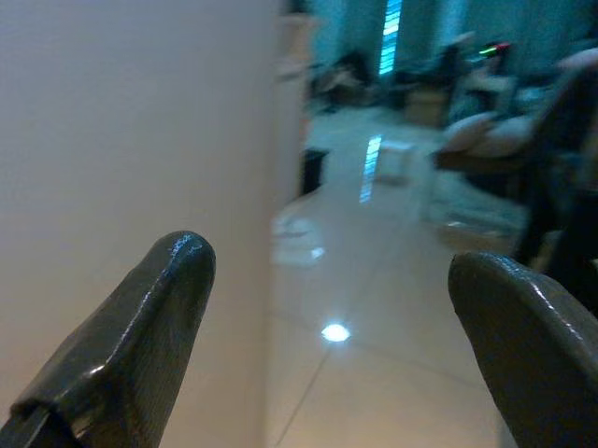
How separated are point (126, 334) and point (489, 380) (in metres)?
0.076

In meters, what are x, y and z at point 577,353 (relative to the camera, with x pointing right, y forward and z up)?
(0.045, 0.062, -0.021)

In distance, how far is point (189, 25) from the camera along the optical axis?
315mm

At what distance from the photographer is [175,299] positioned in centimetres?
7.6

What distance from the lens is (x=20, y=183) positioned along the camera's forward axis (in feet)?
0.709

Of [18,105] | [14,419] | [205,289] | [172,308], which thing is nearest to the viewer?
[14,419]

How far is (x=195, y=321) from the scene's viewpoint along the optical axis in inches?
3.53

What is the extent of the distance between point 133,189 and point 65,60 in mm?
101

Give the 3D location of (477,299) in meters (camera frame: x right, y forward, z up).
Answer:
(0.042, 0.091, -0.018)

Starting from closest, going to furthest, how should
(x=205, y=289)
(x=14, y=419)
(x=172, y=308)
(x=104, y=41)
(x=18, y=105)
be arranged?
(x=14, y=419) → (x=172, y=308) → (x=205, y=289) → (x=18, y=105) → (x=104, y=41)

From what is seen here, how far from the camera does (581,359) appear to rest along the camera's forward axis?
61mm

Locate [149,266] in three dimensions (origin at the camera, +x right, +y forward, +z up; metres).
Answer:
(-0.032, 0.079, -0.009)

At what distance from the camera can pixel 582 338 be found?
6.4 cm

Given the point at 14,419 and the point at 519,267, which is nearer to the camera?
the point at 14,419

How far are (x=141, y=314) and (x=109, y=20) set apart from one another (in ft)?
0.838

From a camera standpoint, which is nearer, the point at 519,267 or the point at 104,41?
the point at 519,267

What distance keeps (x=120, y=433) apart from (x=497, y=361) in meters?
0.075

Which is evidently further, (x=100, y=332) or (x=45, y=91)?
(x=45, y=91)

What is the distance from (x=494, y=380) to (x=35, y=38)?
10.43 inches

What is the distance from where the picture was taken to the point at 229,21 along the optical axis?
36.6 centimetres

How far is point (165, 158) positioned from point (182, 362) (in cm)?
27.2

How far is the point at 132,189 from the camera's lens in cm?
29.4

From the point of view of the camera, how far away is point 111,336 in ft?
0.198
